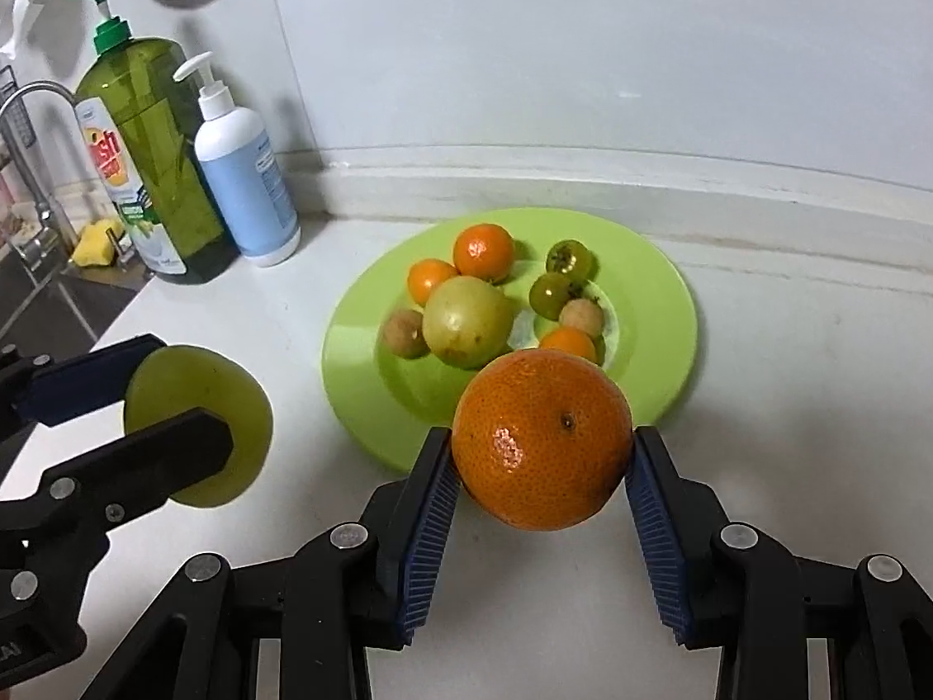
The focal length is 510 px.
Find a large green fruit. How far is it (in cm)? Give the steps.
Location: (468, 314)
Edge pixels: (450, 365), (482, 280)
Span in pixels = √((482 − 450)² + (365 − 280)²) = 91 px
Actual span ≈ 4.8 cm
Distance = focal length × actual span ÷ span in pixels = 510 × 4.8 ÷ 91 = 26.9 cm
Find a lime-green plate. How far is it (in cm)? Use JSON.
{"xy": [390, 399], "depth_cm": 26.8}
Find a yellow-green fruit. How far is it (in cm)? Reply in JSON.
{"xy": [174, 381], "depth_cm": 11.0}
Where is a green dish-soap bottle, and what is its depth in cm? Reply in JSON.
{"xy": [138, 116], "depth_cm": 28.2}
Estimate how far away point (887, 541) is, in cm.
18.6
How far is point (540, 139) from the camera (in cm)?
36.0
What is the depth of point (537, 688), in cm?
16.4
